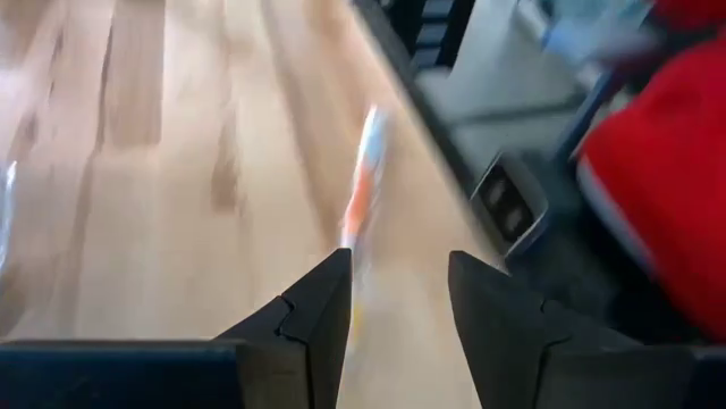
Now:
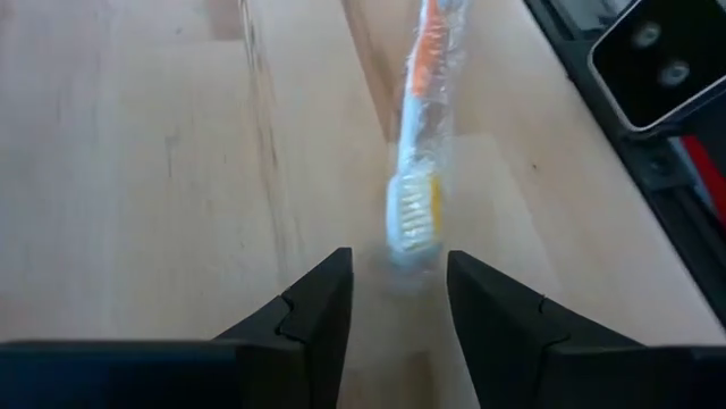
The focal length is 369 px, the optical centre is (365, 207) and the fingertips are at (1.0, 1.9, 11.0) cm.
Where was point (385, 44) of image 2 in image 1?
[333, 202]
